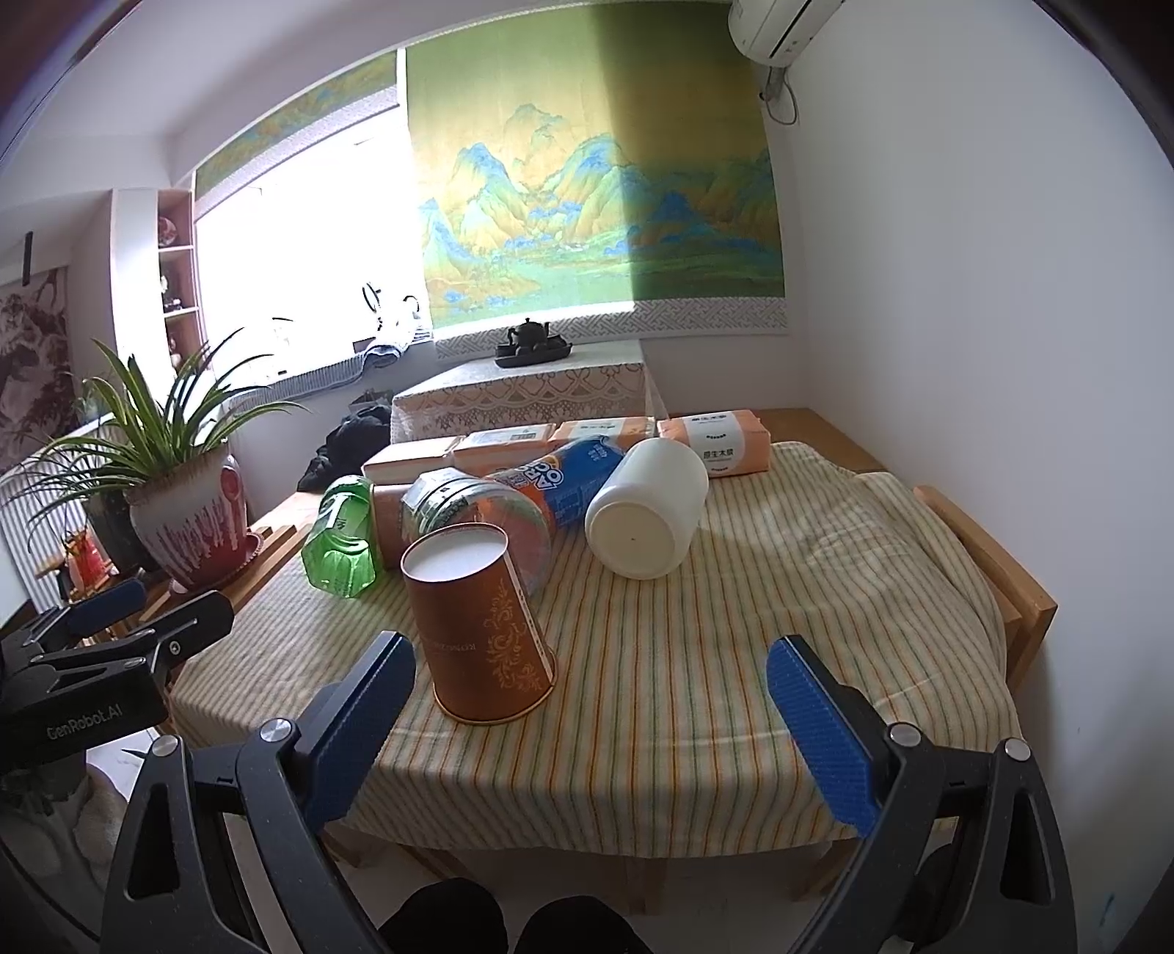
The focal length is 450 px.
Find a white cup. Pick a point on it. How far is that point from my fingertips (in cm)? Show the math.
Where the fingertips would meet: pixel (593, 633), depth ~ 12.9 cm
White cup: pixel (642, 521), depth ~ 28.6 cm
Ahead = object depth - fingertip depth = 28.6 - 12.9 = 15.7 cm
Right of the fingertips ~ 3.2 cm
Down from the fingertips ~ -2.8 cm
Total distance = sqrt(ahead**2 + right**2 + down**2) = sqrt(15.7**2 + 3.2**2 + (-2.8)**2) = 16.3 cm
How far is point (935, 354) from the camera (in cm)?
83.0
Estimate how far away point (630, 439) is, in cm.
46.1
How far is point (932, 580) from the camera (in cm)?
24.8
